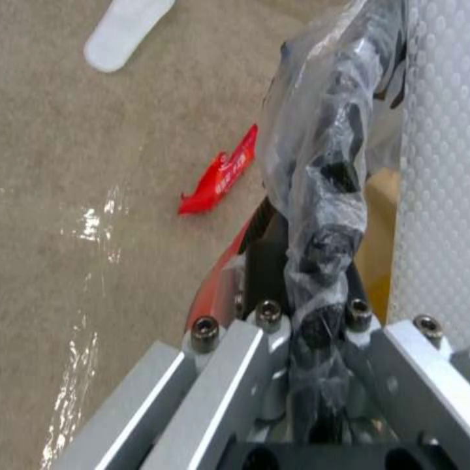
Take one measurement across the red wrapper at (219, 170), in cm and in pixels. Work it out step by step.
Actual size ≈ 5.3 cm
Edges: (211, 163), (233, 183)
Size in pixels = sqrt((233 - 211)^2 + (183 - 163)^2) = 30 px
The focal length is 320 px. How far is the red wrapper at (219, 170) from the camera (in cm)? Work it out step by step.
Distance = focal length * actual size / size in pixels = 320 * 5.3 / 30 = 56.5 cm
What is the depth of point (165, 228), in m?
0.559
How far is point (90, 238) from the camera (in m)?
0.514
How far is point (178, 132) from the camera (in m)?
0.647
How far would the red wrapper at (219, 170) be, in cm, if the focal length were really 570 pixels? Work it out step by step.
Distance = focal length * actual size / size in pixels = 570 * 5.3 / 30 = 100.7 cm
